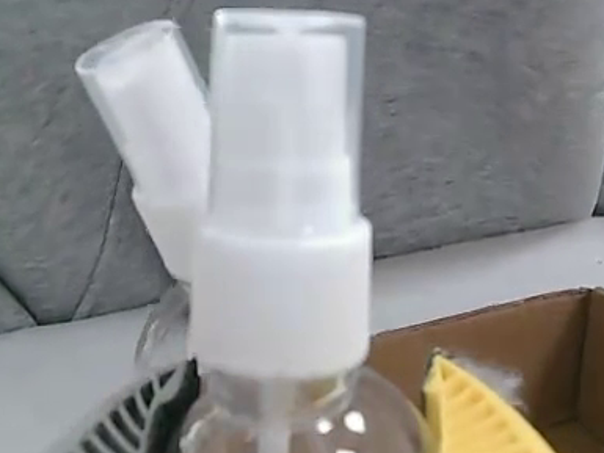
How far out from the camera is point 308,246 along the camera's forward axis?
0.086m

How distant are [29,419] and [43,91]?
14.7 cm

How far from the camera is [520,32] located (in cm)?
34.9

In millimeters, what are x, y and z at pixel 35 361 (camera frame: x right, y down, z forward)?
(-136, 69, 356)

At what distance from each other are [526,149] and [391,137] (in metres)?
0.076

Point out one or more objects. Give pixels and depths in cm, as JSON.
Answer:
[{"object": "grey couch", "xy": [477, 41], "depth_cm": 35.0}]

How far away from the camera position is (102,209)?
1.145 ft

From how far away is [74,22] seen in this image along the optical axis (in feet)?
0.964

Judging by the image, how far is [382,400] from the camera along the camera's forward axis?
0.334 feet

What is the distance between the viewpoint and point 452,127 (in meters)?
0.377

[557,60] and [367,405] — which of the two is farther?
[557,60]

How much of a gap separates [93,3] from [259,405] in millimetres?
245

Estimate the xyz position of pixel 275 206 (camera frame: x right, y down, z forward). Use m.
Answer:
(-0.003, -0.002, 0.084)

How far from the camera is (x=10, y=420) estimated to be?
0.316m

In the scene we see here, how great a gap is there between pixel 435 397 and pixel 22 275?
0.993 ft

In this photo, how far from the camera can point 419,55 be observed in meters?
0.350

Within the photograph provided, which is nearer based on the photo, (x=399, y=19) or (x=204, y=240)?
(x=204, y=240)
